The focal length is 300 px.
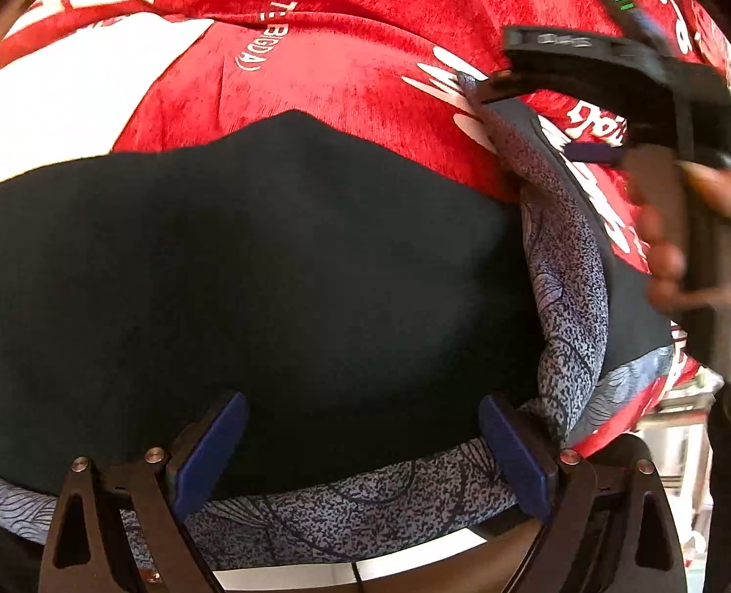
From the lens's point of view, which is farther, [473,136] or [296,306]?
[473,136]

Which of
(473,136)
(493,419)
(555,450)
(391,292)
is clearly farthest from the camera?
(473,136)

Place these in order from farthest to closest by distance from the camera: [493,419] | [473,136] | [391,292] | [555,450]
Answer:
[473,136] → [391,292] → [493,419] → [555,450]

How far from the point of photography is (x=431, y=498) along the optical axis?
0.306 ft

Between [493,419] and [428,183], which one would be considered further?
[428,183]

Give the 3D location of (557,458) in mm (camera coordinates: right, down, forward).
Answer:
(55, 45, 64)

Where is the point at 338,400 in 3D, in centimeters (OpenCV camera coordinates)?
(-1.0, 3.9, 10.7)

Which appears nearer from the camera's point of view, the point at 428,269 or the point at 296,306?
the point at 296,306

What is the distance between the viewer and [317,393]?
0.105 meters

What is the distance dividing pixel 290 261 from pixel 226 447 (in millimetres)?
71

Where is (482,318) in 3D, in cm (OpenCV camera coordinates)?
(5.5, 1.0, 13.5)

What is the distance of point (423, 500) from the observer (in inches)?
3.67

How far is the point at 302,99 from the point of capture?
0.615 feet

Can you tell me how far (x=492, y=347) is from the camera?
0.437ft

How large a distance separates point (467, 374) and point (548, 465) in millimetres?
66

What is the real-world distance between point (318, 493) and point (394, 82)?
313 millimetres

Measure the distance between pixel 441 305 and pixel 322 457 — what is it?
0.264 ft

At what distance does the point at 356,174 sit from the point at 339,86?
5.64 inches

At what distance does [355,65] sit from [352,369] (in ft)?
0.939

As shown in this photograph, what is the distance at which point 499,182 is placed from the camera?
0.692ft

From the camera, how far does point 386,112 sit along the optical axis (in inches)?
7.91

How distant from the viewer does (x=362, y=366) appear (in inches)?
4.45

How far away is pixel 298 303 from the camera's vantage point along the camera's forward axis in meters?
0.110
